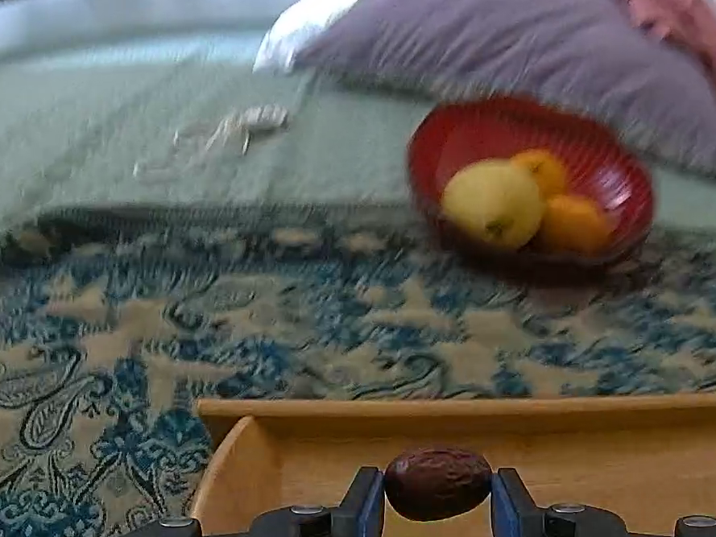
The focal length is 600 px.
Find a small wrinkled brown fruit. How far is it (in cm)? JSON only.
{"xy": [436, 484], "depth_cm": 15.0}
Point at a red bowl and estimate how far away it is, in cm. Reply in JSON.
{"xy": [614, 168], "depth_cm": 52.3}
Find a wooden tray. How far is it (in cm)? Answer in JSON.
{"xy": [525, 416], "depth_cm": 31.3}
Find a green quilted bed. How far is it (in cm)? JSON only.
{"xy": [41, 96], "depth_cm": 79.1}
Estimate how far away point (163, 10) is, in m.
1.258
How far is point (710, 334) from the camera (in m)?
0.429
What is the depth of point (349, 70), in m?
0.837
